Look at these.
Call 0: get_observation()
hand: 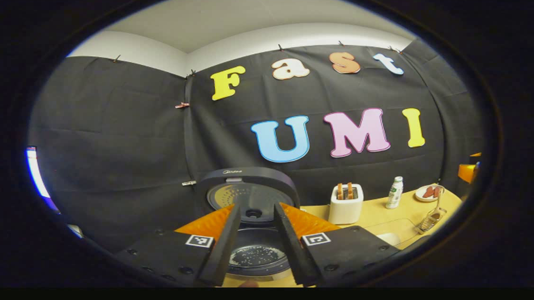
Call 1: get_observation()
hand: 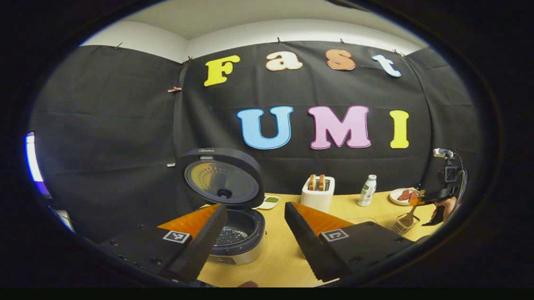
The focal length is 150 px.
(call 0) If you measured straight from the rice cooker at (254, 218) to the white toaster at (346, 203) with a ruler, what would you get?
Approximately 33.1 cm.
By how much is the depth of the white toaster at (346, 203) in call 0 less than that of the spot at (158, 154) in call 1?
41.3 cm.
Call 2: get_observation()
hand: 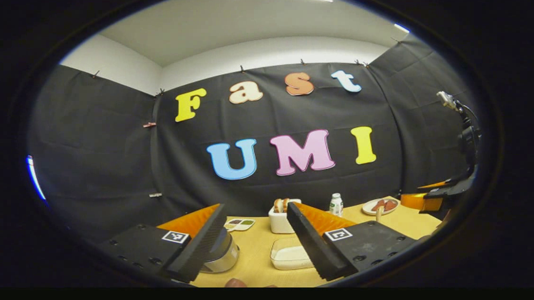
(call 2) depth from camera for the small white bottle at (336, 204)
Approximately 57.6 cm.
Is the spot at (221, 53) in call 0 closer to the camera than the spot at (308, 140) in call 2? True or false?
False.
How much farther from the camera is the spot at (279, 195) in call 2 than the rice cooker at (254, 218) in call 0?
52.0 cm.
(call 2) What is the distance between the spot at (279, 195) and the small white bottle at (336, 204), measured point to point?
Approximately 39.9 cm.
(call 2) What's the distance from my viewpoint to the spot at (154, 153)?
Approximately 98.5 cm.
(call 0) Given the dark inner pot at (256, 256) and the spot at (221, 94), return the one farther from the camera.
The spot at (221, 94).
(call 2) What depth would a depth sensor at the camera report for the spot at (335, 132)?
Approximately 84.8 cm.
